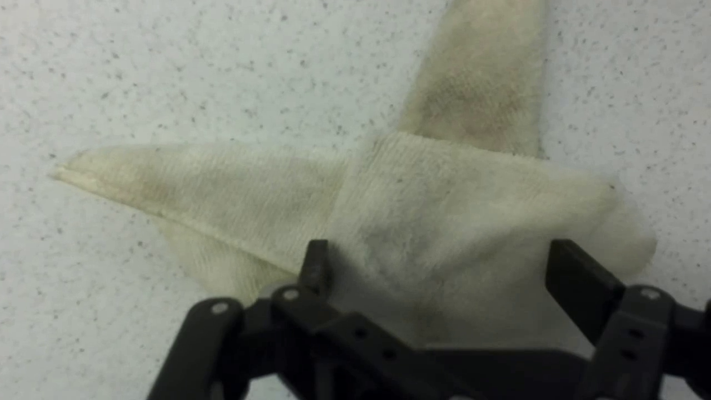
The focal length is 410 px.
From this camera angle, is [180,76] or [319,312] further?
[180,76]

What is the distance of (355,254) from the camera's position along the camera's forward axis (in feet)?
0.507

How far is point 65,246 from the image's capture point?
189 mm

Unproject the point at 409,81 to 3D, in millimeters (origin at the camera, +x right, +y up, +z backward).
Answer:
(22, 50, -171)

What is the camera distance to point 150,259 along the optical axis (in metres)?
0.192

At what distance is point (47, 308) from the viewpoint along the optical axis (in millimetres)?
198

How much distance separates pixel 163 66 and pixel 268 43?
45mm

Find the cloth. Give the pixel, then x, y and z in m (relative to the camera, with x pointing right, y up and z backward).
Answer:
(411, 189), at (0.020, 0.004, -0.152)

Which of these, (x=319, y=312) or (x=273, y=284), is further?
(x=273, y=284)

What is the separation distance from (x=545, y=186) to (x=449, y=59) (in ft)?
0.206

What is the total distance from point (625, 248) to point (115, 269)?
226 mm

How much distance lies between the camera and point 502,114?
0.546 feet

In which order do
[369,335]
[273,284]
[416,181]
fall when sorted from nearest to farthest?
[369,335], [416,181], [273,284]

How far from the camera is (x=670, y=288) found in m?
0.197

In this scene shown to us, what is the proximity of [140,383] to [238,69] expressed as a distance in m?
0.167

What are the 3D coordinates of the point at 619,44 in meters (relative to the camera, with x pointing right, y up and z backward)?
(0.107, 0.064, -0.167)

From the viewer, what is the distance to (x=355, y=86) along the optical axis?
0.561 ft

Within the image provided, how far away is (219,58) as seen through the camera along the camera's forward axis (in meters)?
0.168
